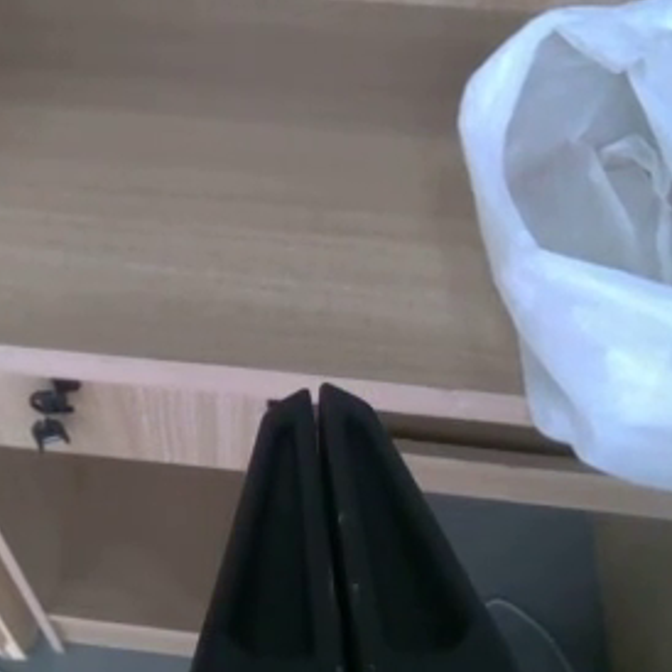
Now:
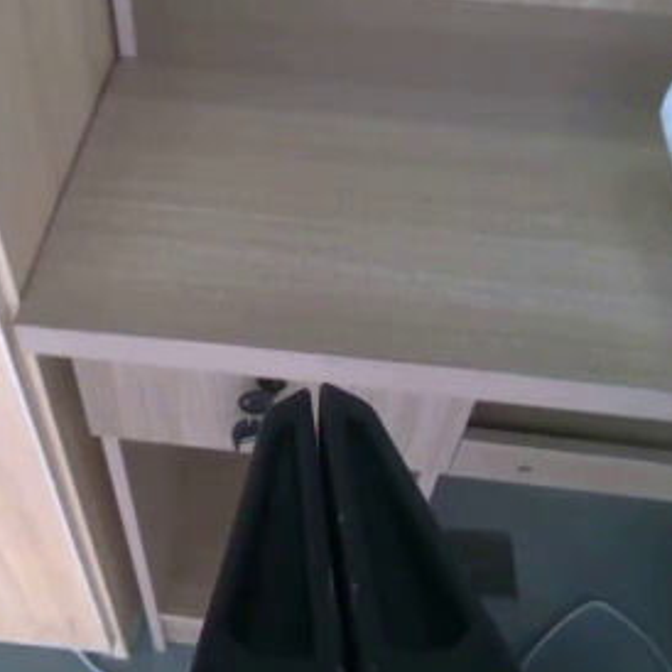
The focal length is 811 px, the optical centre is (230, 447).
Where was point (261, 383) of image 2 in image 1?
[55, 384]
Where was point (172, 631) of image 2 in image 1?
[69, 632]
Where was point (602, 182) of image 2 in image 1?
[414, 179]
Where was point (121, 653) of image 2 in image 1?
[17, 654]
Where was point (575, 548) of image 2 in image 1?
[482, 546]
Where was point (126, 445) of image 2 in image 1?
out of view
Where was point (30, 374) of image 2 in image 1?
out of view
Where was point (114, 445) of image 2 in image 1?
out of view
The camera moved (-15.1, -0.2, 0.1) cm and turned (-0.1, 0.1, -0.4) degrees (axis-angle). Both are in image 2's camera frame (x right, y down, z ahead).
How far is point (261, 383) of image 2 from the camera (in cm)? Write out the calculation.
In image 1: (55, 384)
Lens distortion: small
Without the rotation = (55, 384) rotated by (0.1, -0.1, 0.4) degrees = (54, 381)
Disparity in x = 54 − 261 = -207 px
Pixels from centre = 54 − 230 = -176 px
Depth = (focal length × move right − pixels from centre × move ahead) / disparity = (811 × (-15.1) − (-176) × 0.1) / (-207) = (-12246.1 − (-17.6)) / (-207) = -12228.5 / (-207) = 59.1 cm
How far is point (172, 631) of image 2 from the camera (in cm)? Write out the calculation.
In image 1: (69, 632)
Lens distortion: small
Without the rotation = (69, 632) rotated by (0.1, -0.1, 0.4) degrees = (66, 629)
Disparity in x = 66 − 172 = -106 px
Pixels from centre = 66 − 230 = -164 px
Depth = (focal length × move right − pixels from centre × move ahead) / disparity = (811 × (-15.1) − (-164) × 0.1) / (-106) = (-12246.1 − (-16.4)) / (-106) = -12229.7 / (-106) = 115.4 cm
